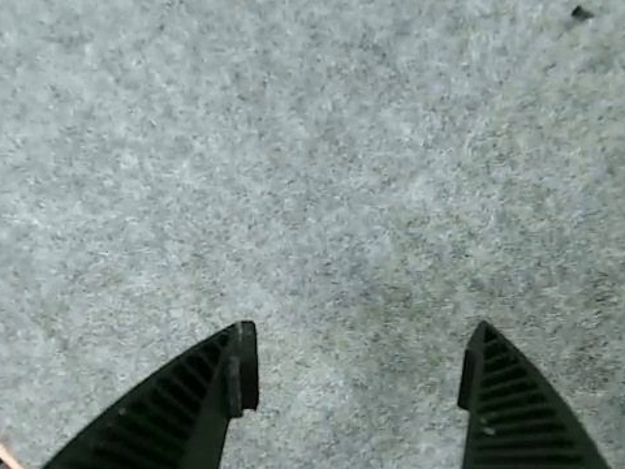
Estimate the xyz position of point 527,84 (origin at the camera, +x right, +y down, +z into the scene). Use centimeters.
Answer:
(5.4, -3.7, 15.2)

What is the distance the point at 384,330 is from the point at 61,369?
98 millimetres

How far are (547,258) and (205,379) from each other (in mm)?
102

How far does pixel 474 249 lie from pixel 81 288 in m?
0.112

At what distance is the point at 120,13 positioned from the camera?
5.80 inches

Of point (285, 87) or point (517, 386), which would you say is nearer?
point (517, 386)

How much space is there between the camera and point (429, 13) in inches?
5.79

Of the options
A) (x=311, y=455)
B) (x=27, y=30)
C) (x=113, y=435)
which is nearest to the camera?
(x=113, y=435)

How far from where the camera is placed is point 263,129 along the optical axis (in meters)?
0.155

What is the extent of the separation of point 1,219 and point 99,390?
0.059m

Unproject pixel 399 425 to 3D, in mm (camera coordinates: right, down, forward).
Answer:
(26, 57, 180)

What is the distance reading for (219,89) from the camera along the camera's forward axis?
15.2 cm

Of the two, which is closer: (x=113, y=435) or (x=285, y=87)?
(x=113, y=435)

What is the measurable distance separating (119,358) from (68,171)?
2.27 inches

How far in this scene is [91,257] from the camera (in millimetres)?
166

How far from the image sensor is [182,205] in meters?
0.161

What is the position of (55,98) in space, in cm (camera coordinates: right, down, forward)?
(-6.8, -3.6, 15.4)

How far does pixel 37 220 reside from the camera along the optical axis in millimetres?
163

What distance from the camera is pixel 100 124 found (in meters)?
0.155

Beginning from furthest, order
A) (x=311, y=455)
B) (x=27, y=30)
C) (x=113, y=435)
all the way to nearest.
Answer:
1. (x=311, y=455)
2. (x=27, y=30)
3. (x=113, y=435)

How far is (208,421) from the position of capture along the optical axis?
0.346 feet

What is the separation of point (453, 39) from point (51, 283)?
0.128 meters

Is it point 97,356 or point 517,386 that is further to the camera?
point 97,356
